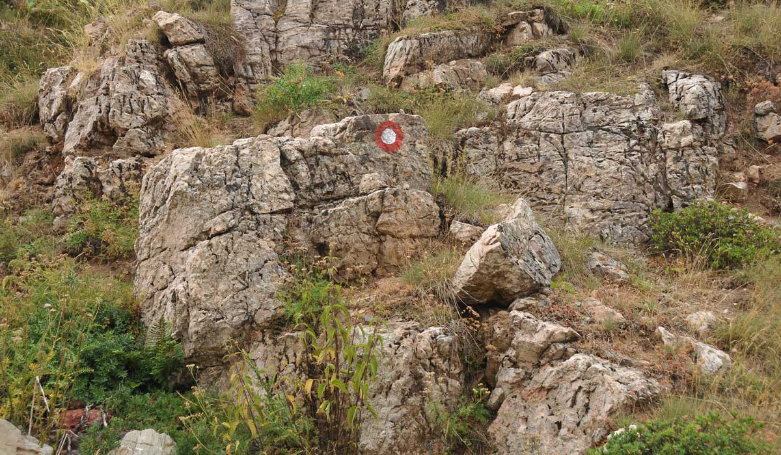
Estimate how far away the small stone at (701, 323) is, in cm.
496.1
